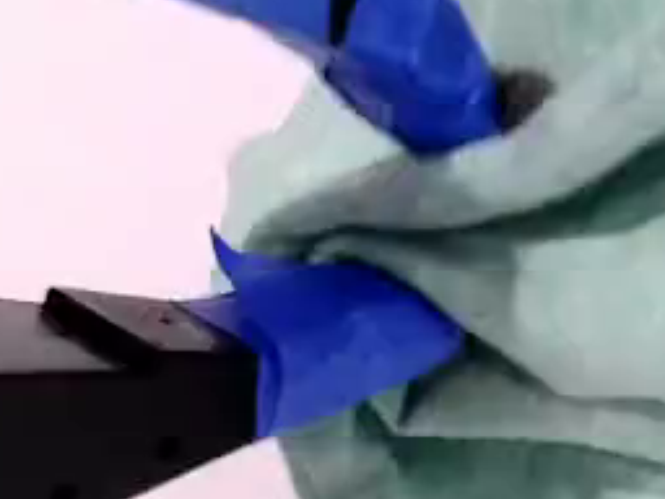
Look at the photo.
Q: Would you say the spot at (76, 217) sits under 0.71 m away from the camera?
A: Yes.
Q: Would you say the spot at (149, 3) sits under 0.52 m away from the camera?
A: Yes.
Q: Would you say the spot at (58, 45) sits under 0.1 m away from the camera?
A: No.
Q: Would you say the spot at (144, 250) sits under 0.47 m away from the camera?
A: Yes.
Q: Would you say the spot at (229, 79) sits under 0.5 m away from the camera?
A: Yes.
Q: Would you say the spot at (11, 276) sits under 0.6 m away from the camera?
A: Yes.
